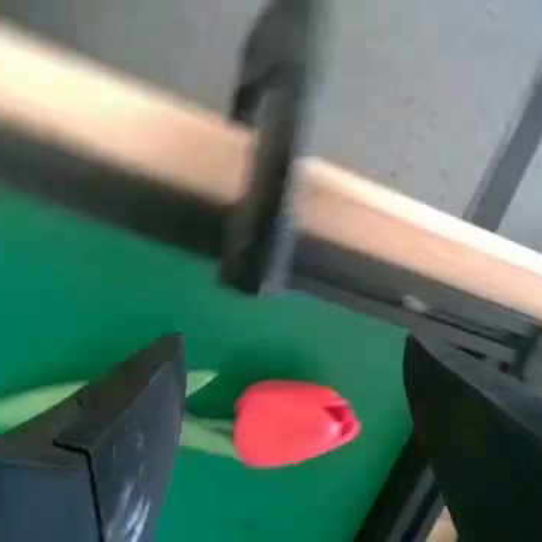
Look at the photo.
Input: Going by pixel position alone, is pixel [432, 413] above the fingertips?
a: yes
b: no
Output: b: no
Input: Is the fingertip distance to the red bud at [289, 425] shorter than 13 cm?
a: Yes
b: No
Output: a: Yes
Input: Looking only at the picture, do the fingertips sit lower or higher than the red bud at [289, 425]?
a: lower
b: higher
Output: b: higher
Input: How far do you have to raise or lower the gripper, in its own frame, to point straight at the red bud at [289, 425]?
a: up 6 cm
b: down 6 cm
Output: b: down 6 cm
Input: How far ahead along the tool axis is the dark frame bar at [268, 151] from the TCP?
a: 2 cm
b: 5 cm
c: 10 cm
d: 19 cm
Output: b: 5 cm
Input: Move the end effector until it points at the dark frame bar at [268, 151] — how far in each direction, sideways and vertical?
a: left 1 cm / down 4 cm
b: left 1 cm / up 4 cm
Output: b: left 1 cm / up 4 cm
